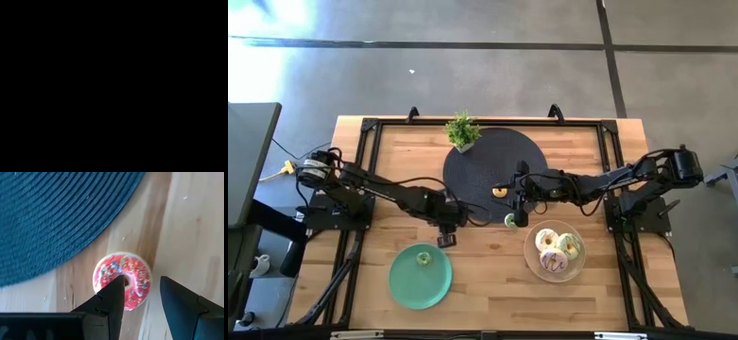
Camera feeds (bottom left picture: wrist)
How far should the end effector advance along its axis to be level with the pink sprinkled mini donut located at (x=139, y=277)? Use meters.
0.011 m

